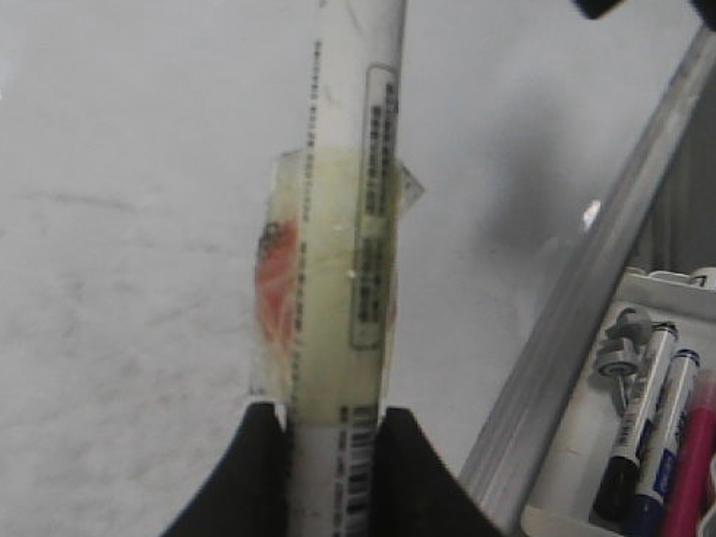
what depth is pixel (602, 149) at 0.344 m.
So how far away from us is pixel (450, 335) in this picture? 0.238 m.
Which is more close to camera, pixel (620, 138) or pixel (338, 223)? Pixel (338, 223).
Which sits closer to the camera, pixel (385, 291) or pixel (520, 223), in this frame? Pixel (385, 291).
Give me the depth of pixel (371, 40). 0.098 m.
